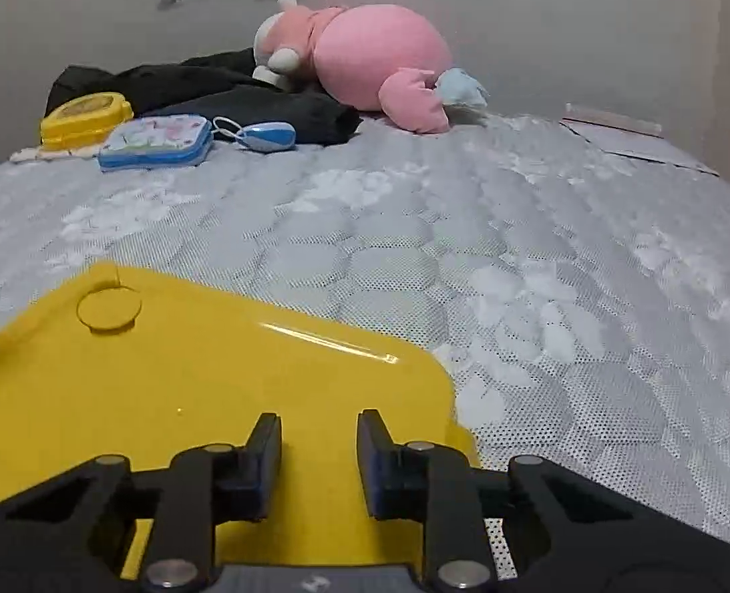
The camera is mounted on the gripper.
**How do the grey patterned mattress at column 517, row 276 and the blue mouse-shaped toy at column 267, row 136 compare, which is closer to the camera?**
The grey patterned mattress

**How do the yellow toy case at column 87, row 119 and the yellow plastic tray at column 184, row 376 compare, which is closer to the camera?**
The yellow plastic tray

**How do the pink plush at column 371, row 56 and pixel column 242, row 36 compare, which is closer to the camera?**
The pink plush at column 371, row 56

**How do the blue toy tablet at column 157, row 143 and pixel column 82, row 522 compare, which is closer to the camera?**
Pixel column 82, row 522

